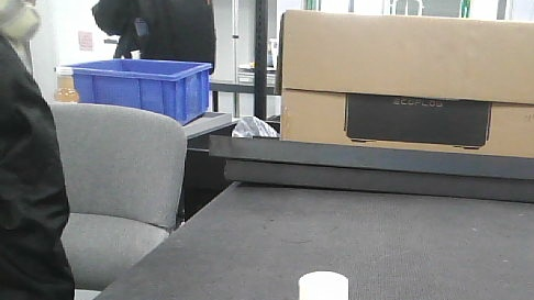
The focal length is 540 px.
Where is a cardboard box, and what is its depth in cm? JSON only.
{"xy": [424, 85], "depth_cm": 86.3}
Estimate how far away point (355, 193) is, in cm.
88.8
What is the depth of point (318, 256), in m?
0.625
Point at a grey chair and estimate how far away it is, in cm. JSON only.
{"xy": [115, 192], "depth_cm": 102.8}
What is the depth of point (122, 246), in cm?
99.2
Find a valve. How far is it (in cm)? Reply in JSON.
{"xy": [324, 295], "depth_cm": 38.5}
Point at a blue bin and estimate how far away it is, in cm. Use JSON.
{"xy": [137, 85], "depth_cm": 129.8}
